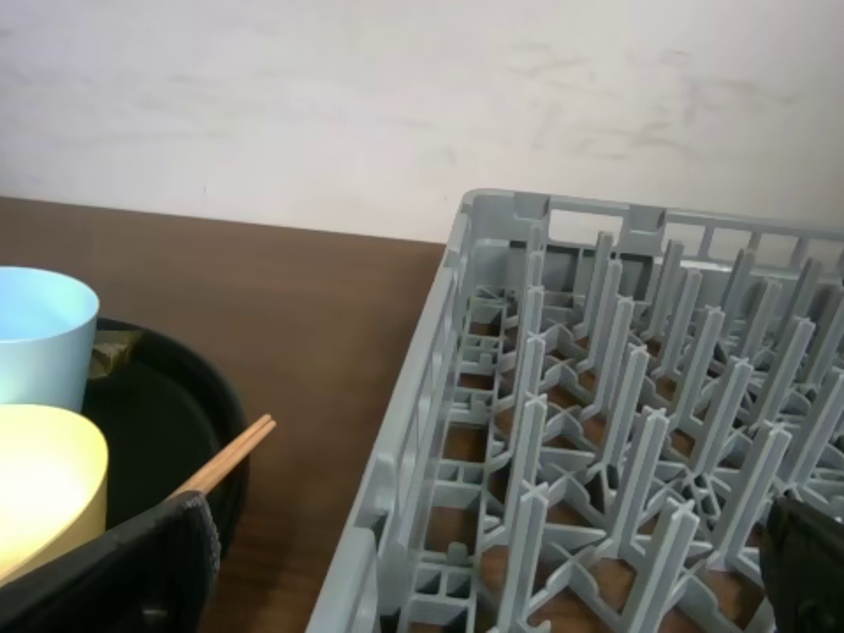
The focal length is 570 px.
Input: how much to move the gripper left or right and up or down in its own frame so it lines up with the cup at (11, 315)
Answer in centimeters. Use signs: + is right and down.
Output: [-26, 6]
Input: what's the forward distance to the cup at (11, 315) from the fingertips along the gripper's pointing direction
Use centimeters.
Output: 20
